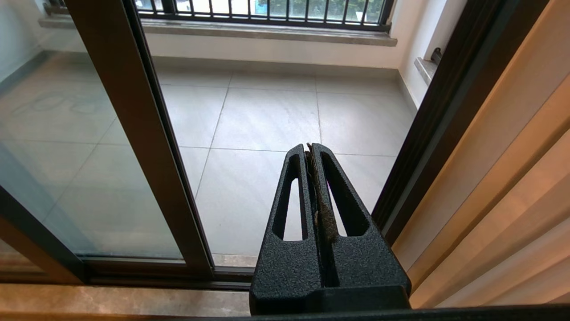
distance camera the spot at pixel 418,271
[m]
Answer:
0.692 meters
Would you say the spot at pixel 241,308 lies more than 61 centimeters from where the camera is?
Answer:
yes
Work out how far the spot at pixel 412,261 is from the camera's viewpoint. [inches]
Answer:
28.2 inches
